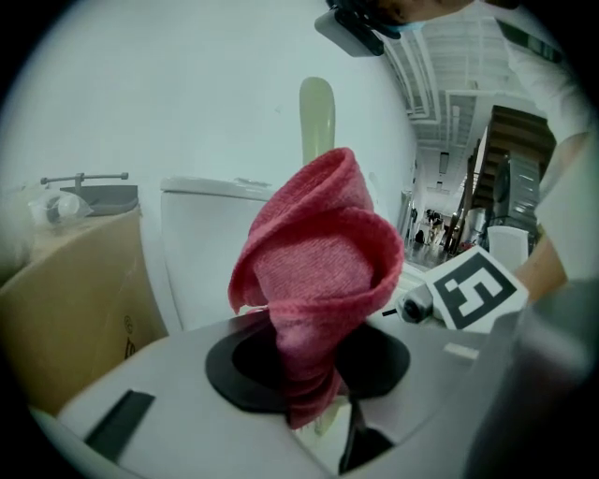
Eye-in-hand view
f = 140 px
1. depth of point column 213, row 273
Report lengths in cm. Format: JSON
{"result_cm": 25.9}
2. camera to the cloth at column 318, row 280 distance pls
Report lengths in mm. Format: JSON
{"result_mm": 66}
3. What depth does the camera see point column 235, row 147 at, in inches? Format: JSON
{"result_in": 16.1}
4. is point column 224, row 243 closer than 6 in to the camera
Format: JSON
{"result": false}
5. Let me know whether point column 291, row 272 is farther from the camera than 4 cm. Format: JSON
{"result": true}
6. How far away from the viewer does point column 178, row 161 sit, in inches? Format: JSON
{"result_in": 12.3}
